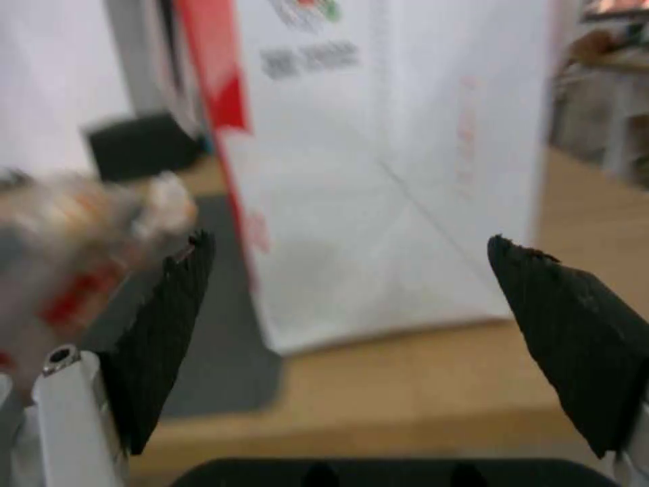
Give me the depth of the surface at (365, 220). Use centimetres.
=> 22.9
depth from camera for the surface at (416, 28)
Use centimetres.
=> 19.7
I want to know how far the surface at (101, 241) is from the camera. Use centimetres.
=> 46.1
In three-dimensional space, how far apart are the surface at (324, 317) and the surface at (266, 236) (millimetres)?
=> 64
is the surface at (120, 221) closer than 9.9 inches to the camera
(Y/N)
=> N
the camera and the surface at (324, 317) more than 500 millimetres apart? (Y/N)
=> N
